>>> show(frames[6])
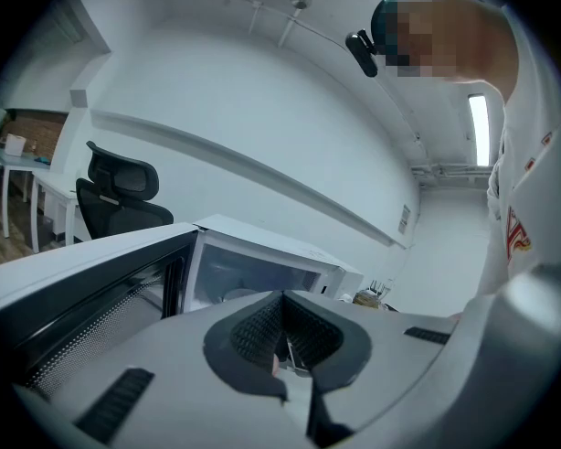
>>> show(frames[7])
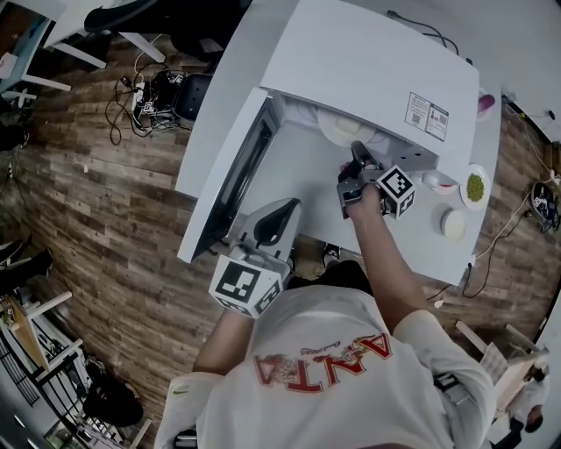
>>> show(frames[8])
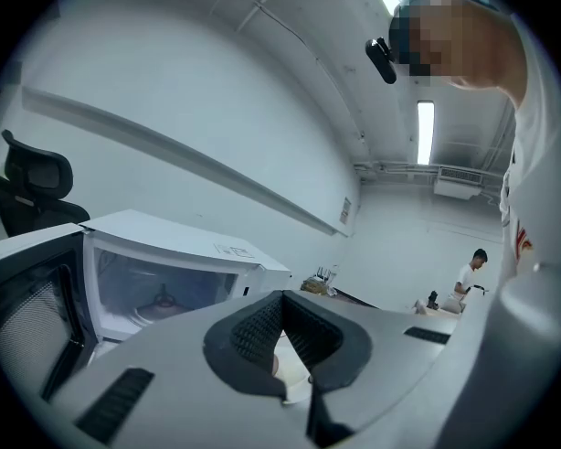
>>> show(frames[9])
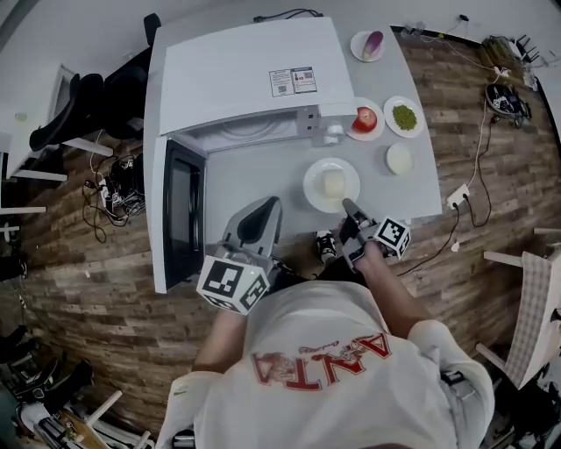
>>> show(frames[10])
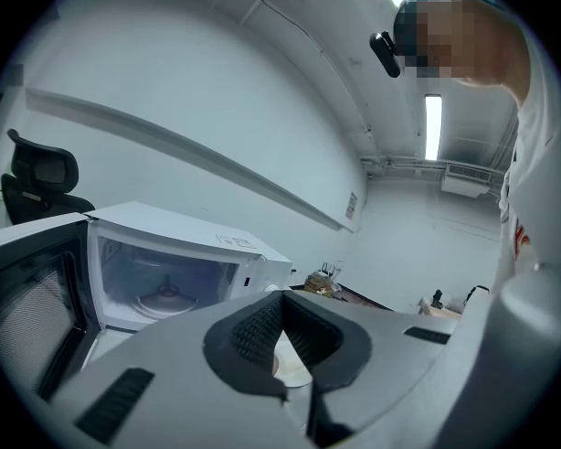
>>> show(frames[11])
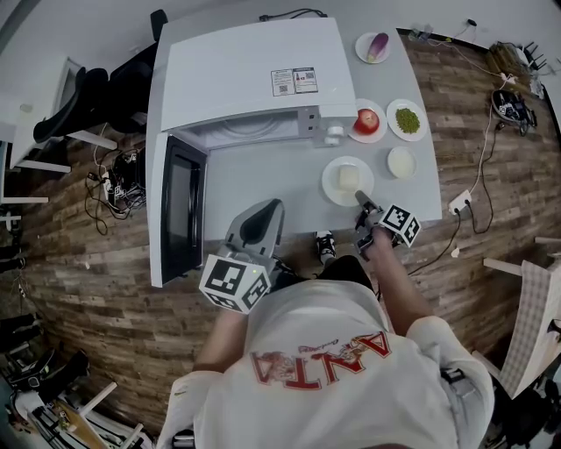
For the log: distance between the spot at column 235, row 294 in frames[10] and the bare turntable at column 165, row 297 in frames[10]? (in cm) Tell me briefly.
Around 21.4 cm, point to point.
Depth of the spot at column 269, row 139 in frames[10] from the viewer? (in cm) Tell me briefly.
The depth is 130.4 cm.
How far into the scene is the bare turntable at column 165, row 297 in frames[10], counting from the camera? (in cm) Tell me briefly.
28.9 cm, roughly.
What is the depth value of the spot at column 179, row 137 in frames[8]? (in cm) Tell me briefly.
About 82.0 cm from the camera.
